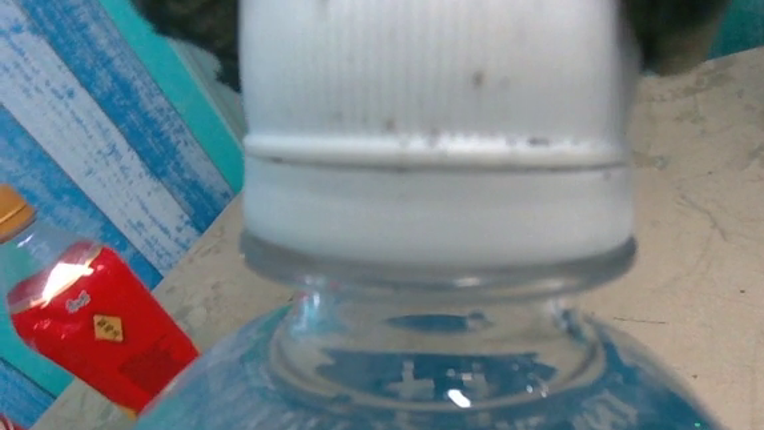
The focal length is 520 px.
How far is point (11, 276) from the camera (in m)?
0.243
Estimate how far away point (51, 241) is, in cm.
25.0
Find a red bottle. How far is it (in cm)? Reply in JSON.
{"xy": [81, 308], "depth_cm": 24.9}
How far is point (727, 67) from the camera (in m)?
0.512
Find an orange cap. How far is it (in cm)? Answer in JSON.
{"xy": [16, 212], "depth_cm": 24.0}
